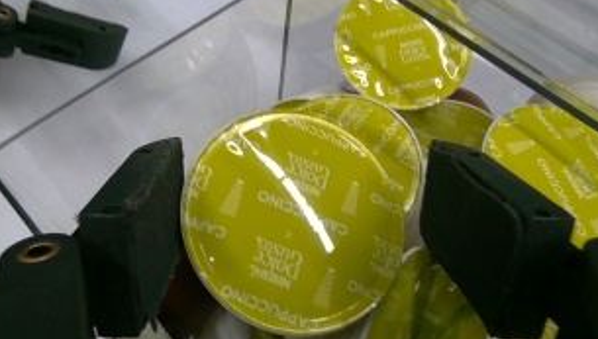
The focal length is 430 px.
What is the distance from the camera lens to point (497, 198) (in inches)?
2.90

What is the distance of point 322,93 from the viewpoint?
15.4 cm

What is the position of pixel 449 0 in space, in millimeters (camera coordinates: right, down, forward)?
(57, -64, 164)

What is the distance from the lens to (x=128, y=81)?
0.740ft

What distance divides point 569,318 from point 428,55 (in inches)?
4.54

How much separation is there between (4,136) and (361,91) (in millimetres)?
173

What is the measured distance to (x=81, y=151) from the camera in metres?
0.202

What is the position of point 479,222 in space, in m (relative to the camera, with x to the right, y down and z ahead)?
(0.032, 0.009, 0.078)

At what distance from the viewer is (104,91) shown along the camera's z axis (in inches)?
8.68

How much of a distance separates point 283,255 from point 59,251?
0.043 meters

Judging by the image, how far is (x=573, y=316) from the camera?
0.218 ft

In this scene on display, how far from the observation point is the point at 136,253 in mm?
65

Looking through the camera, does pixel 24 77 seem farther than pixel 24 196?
Yes

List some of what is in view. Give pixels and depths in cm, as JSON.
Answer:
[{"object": "yellow-lidded capsule", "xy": [293, 218], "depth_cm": 8.3}]

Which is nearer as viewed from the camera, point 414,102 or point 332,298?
point 332,298

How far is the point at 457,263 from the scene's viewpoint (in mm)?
84

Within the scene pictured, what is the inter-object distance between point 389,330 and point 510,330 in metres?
0.048

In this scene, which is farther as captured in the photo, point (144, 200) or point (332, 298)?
point (332, 298)
